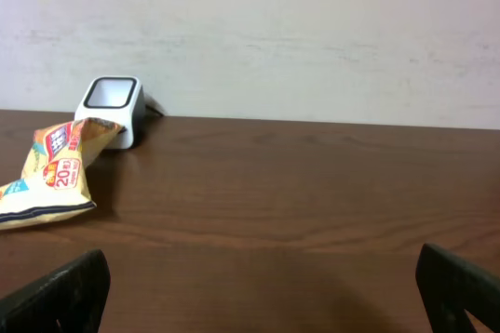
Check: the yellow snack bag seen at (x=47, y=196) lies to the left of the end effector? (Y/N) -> Y
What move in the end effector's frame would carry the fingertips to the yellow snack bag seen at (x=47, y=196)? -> left: 8.4 inches; down: 3.2 inches; forward: 7.4 inches
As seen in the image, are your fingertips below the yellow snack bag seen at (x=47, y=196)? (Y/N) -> Y
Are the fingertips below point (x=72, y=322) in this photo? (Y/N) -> N
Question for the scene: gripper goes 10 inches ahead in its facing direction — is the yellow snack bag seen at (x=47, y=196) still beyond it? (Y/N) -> N
